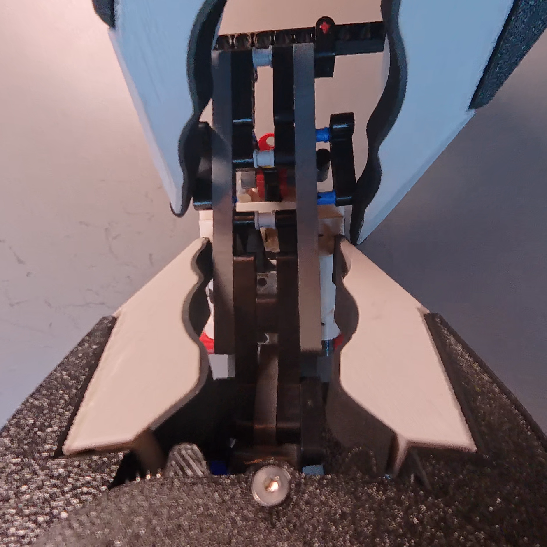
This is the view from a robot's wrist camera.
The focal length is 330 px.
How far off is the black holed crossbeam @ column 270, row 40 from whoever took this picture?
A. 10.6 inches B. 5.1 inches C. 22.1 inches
B.
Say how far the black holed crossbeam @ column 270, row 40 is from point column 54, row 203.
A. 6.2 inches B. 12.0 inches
A.
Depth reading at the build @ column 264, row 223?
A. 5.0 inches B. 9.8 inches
A.
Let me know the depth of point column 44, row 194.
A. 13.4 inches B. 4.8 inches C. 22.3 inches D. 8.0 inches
D.
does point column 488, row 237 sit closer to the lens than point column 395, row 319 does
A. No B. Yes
A.
